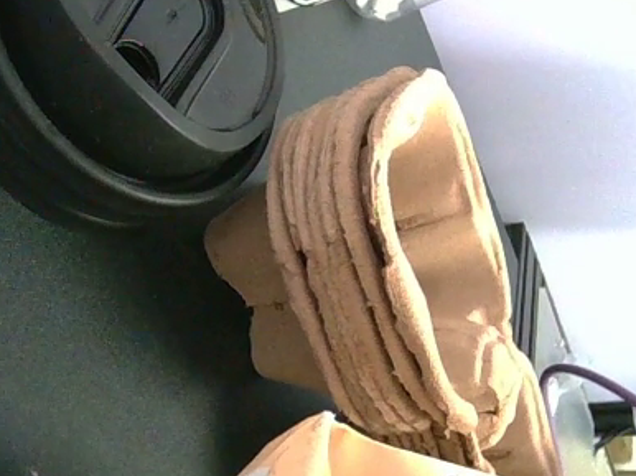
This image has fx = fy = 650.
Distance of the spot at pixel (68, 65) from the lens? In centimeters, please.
13.0 centimeters
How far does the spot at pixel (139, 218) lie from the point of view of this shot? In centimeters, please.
16.2 centimeters
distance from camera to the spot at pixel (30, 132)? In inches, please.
5.3 inches
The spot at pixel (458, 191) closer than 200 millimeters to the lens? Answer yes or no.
no
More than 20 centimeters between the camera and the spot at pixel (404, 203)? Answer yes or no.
yes
